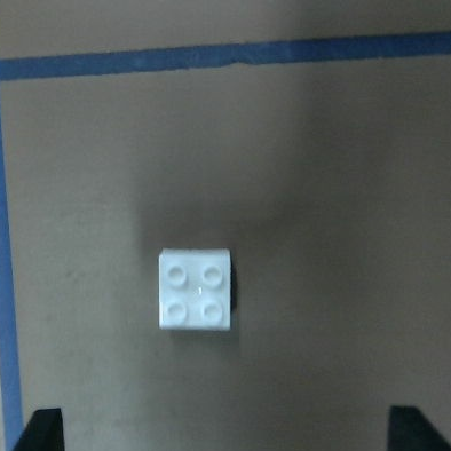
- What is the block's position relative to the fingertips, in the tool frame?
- Left: 1.1 cm, up: 2.4 cm and forward: 7.9 cm
